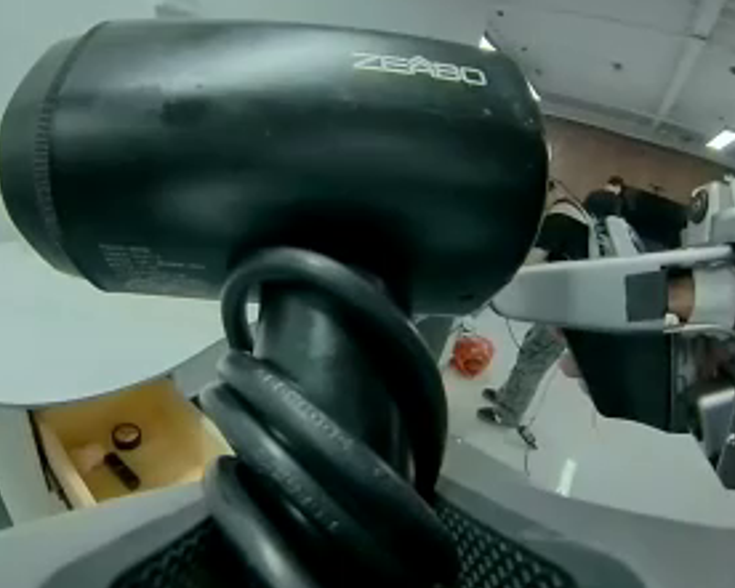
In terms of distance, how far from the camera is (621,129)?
4.427 m

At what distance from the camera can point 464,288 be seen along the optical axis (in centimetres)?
11.0

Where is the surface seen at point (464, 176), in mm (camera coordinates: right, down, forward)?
(24, -29, 96)

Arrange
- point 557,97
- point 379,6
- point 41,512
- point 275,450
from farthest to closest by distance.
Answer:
point 557,97, point 379,6, point 41,512, point 275,450

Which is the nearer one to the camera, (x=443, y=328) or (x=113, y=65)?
(x=113, y=65)

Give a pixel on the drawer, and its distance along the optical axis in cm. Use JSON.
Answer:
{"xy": [121, 440], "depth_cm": 57.3}

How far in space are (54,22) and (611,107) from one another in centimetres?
537.9

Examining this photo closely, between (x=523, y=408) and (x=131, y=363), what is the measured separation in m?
2.099

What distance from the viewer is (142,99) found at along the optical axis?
0.084m

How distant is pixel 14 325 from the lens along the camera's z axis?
17.33 inches

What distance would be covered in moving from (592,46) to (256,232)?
4.504 metres

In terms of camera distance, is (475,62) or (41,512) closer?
(475,62)

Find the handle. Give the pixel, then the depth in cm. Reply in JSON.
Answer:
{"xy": [336, 509], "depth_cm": 7.8}

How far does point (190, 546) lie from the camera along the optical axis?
7.0 centimetres

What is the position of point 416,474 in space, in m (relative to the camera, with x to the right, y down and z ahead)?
(0.013, 0.047, 0.100)

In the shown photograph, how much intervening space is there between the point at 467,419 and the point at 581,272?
2.017 meters

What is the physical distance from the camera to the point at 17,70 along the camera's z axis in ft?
1.802

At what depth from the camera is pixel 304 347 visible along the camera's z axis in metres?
0.094

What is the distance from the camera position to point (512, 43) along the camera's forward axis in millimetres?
3773
